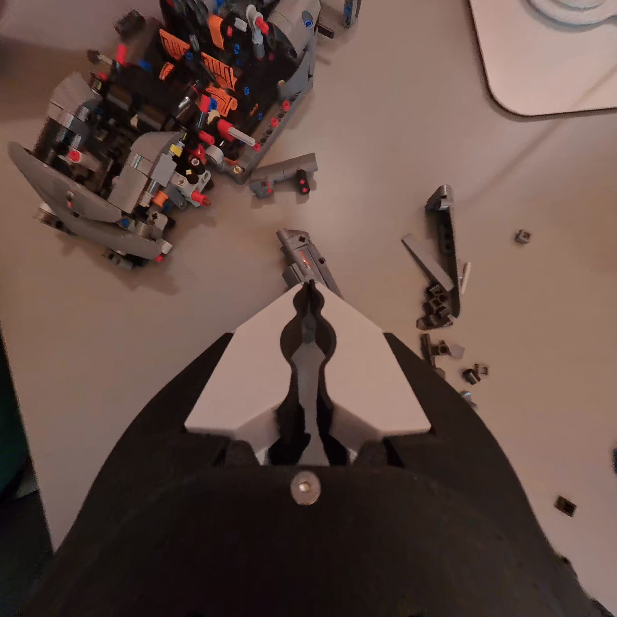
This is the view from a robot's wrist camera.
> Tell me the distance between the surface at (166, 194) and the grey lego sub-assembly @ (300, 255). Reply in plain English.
Approximately 9.6 cm.
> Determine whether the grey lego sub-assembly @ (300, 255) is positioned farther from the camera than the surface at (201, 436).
yep
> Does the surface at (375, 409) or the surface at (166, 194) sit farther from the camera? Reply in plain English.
I'd go with the surface at (166, 194).
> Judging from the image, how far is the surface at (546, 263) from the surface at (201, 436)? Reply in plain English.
roughly 24.1 cm
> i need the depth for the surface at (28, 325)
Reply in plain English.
Its depth is about 18.0 cm.
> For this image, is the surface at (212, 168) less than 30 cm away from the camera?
yep
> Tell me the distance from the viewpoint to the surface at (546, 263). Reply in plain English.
I'd estimate 18.6 cm.
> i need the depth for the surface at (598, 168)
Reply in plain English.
It's 19.6 cm away.
